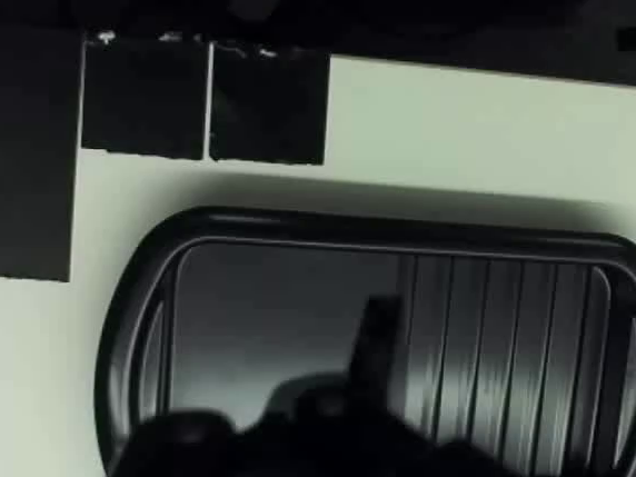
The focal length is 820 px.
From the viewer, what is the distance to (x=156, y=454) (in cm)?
10.9

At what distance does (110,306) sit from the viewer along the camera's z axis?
36.5cm

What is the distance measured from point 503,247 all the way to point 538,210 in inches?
1.31

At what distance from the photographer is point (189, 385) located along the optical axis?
1.292 feet

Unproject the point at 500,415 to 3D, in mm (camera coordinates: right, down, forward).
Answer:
(91, 89, 400)

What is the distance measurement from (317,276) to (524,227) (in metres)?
0.099

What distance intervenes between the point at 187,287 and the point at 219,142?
67mm

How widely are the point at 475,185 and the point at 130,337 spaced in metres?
0.168

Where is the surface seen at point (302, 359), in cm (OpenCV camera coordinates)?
(-0.6, 5.7, 39.4)

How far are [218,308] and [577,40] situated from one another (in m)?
0.679

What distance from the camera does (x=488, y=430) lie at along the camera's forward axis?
401 millimetres

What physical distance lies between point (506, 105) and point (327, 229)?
4.12 inches

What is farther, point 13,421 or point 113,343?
point 13,421

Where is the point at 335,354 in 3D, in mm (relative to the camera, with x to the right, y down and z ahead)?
(9, 55, 393)

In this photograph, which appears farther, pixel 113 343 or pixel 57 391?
pixel 57 391

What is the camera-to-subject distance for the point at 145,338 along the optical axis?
1.196 feet

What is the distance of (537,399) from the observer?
1.311 feet

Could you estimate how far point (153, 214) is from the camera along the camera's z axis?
383mm

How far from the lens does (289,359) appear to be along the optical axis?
15.48 inches

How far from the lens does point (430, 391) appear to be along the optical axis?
15.63 inches
